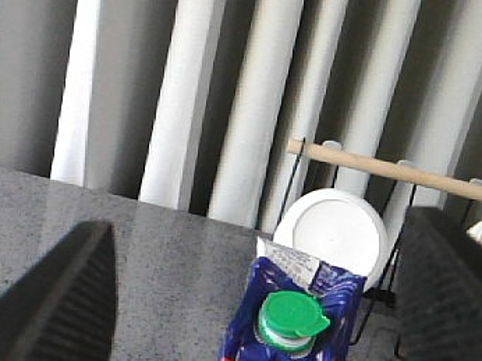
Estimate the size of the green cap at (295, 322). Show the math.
Physical size ≈ 3.2 cm
Opposite edges: (259, 311), (320, 331)
Size in pixels = √((320 − 259)² + (331 − 311)²) = 64 px
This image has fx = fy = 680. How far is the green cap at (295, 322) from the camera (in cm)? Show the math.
Distance from the camera = focal length × physical size ÷ size in pixels = 680 × 3.2 ÷ 64 = 34.0 cm
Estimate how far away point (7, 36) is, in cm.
76.6
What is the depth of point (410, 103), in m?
0.773
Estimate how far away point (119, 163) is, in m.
0.824
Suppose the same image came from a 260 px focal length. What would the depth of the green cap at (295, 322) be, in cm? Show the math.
Distance from the camera = focal length × physical size ÷ size in pixels = 260 × 3.2 ÷ 64 = 13.0 cm
